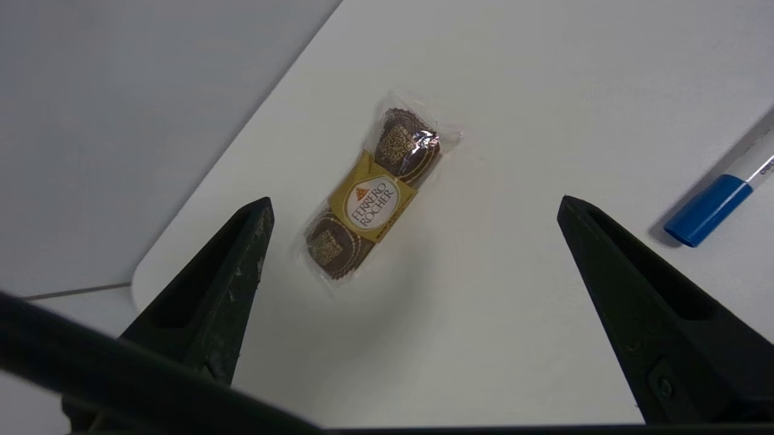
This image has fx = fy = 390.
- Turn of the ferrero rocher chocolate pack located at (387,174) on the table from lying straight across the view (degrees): 52
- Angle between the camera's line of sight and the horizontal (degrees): 72
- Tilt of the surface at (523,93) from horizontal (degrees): 0
